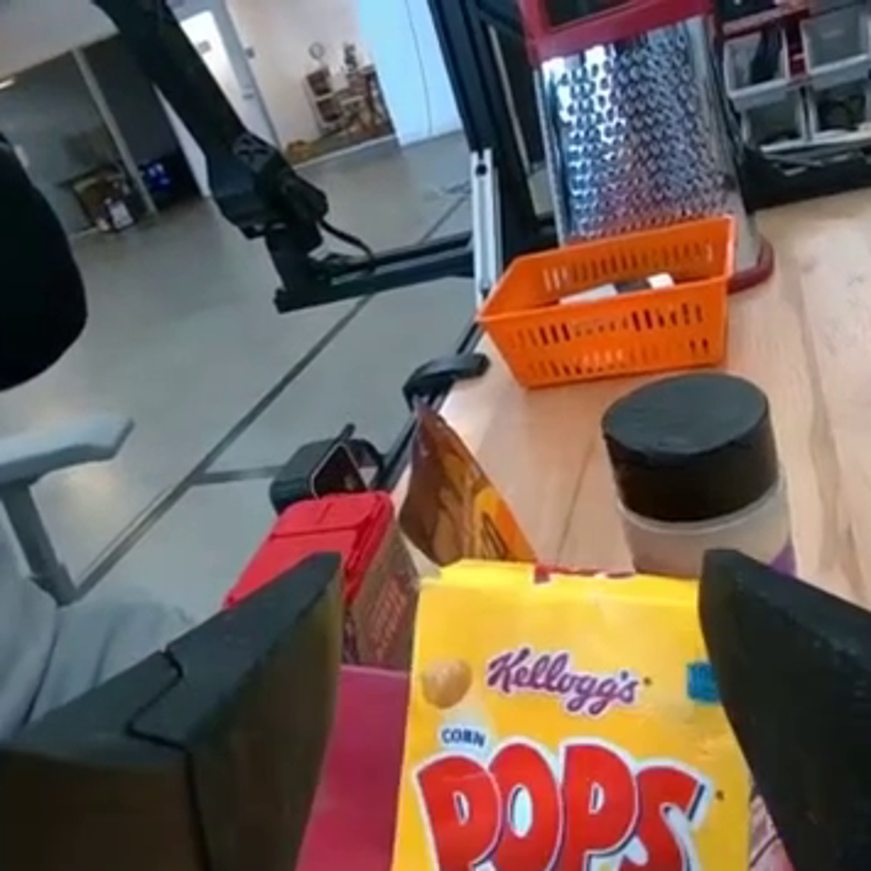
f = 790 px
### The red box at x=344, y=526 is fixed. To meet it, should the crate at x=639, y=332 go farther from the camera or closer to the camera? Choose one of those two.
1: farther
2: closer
2: closer

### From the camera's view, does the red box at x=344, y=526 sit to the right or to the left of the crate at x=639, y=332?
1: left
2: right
1: left

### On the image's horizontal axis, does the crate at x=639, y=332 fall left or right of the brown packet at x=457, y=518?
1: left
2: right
2: right

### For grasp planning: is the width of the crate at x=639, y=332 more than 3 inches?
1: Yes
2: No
1: Yes

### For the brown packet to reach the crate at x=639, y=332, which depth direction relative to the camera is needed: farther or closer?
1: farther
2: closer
1: farther

